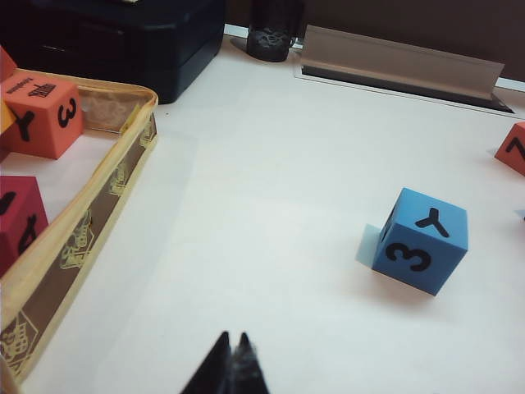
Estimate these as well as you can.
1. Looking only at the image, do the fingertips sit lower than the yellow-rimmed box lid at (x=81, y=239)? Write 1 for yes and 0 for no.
1
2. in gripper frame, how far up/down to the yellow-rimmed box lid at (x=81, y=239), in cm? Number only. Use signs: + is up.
-5.8
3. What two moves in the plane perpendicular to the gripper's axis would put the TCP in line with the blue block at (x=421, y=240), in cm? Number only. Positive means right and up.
11.3, -7.3
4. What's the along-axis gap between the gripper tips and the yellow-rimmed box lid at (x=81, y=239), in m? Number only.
0.128
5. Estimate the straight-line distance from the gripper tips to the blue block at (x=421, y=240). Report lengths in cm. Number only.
20.1
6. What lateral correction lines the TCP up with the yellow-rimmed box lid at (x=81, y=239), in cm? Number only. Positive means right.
-11.1
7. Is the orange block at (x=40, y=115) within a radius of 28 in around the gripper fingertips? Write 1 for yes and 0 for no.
1
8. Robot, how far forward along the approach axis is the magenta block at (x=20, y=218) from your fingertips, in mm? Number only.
110
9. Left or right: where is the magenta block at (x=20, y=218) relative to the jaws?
left
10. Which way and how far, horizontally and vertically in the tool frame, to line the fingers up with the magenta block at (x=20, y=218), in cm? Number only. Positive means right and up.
-13.0, -3.1
